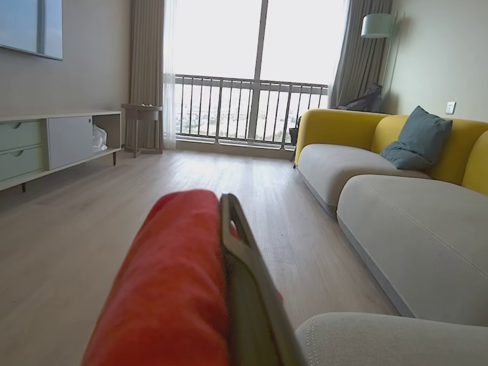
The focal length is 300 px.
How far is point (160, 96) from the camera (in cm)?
337.0
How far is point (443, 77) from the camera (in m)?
2.12
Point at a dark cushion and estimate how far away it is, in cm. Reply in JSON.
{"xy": [413, 153], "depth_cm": 161.1}
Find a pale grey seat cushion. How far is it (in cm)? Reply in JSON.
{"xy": [482, 265], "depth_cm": 62.5}
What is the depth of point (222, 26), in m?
3.43
